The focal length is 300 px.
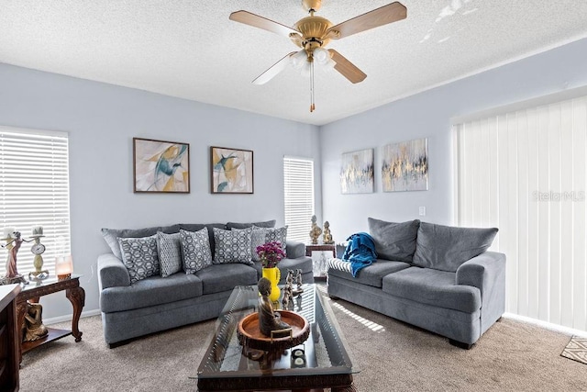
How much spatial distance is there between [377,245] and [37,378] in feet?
11.3

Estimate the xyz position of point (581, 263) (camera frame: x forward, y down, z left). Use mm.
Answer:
(2693, 603, -2591)

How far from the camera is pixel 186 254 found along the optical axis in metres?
3.22

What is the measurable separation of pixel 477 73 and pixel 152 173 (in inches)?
158

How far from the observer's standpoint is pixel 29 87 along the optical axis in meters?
3.05

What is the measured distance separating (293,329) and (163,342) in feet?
5.01

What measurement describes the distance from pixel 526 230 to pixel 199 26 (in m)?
3.59

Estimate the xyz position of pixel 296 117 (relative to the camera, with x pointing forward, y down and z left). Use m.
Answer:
(5.07, -1.32, -0.05)

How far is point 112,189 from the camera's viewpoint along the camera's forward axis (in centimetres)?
348

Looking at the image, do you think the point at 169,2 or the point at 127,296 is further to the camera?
the point at 127,296

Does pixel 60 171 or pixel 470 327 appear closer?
pixel 470 327

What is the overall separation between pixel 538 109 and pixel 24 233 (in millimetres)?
5275

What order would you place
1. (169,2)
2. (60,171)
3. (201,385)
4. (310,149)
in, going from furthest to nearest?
(310,149)
(60,171)
(169,2)
(201,385)

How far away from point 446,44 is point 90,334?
4311mm

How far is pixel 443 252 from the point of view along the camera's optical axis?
3.25 meters

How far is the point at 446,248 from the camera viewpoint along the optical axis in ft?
10.6

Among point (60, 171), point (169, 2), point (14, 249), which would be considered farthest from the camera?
point (60, 171)

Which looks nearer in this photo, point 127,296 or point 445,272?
point 127,296

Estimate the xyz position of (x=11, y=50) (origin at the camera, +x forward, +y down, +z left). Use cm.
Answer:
(271, -132, 256)

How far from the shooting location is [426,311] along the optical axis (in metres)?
2.71

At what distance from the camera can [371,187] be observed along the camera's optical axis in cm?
457

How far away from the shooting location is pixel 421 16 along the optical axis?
2301 millimetres

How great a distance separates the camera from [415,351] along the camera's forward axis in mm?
2461
